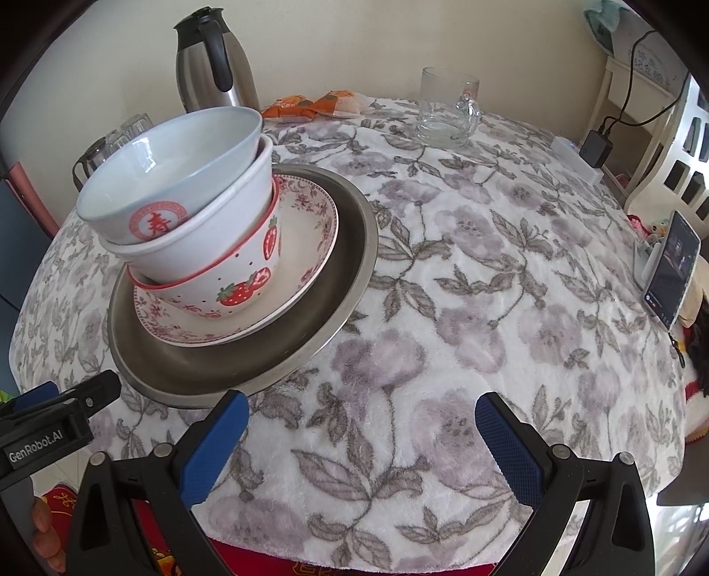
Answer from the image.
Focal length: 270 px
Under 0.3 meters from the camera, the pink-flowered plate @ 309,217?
Yep

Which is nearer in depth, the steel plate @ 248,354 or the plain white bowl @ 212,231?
I'd say the plain white bowl.

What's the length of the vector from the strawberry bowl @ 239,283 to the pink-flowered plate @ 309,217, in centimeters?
10.0 centimeters

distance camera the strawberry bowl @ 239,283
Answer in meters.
The strawberry bowl @ 239,283 sits about 0.141 meters away.

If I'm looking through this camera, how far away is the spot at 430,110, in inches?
Looks like 11.5 inches.

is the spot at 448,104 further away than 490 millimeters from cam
Nope

